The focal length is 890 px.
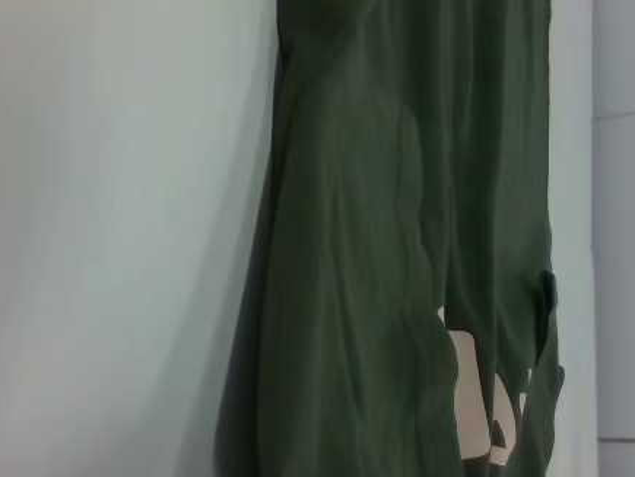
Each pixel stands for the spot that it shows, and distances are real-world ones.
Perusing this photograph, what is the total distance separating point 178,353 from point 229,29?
0.280 ft

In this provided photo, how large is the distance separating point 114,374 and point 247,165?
0.078 m

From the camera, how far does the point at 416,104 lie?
354 mm

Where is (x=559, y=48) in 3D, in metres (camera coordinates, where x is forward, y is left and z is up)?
(0.813, -0.213, 0.167)

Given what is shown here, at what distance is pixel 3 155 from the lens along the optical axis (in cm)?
14.6

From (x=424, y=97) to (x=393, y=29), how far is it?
31 mm

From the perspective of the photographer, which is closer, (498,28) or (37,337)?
(37,337)

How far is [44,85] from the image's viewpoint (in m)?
0.157

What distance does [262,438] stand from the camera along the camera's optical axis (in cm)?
20.7

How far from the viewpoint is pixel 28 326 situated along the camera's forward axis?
0.149 meters

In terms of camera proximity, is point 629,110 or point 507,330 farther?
point 629,110

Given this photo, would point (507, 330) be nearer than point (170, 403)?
No

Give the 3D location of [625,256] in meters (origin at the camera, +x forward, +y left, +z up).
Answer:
(1.012, -0.339, -0.020)

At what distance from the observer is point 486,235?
0.408m

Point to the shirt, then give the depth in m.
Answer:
[391,283], 0.306 m

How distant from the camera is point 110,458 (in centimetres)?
16.6

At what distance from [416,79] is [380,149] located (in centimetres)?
6.5

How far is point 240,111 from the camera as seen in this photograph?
228 mm
